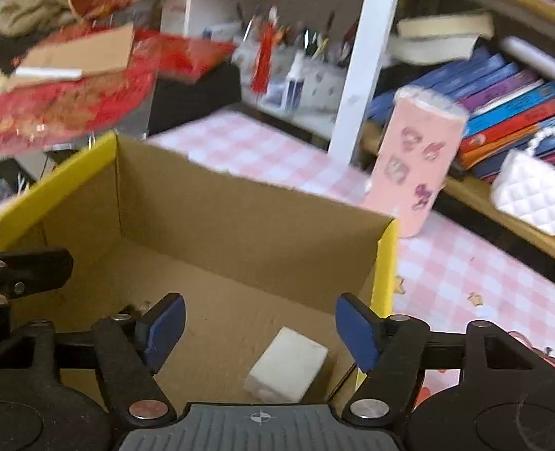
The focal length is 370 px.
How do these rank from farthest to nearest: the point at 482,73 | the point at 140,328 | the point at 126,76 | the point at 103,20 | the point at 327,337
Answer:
1. the point at 103,20
2. the point at 126,76
3. the point at 482,73
4. the point at 327,337
5. the point at 140,328

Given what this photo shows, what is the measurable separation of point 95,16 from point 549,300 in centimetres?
101.5

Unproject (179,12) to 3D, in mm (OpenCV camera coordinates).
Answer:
(-210, -463, 704)

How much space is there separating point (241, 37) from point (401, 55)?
1.325 feet

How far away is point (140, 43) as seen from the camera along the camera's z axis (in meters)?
0.640

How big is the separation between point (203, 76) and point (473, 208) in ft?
1.579

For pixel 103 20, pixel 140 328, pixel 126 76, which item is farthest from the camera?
pixel 103 20

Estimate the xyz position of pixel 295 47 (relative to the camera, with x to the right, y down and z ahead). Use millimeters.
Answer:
(41, -363, 707)

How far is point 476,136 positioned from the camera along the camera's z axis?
0.497m

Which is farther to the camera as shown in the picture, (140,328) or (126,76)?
(126,76)

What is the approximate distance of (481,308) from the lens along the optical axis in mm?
368

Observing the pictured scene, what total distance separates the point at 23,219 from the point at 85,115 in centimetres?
34.0

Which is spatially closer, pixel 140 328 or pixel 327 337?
pixel 140 328

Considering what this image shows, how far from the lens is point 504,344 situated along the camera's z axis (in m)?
0.076

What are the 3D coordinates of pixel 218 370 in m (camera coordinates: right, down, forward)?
(-0.044, 0.112, 0.271)

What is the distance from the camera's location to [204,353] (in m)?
0.280

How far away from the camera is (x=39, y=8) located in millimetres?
731

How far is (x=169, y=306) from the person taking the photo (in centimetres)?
11.8

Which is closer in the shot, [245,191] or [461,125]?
[245,191]

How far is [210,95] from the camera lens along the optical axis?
597 mm

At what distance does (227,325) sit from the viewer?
0.997ft

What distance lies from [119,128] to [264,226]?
30.8cm

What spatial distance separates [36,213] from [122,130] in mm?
293
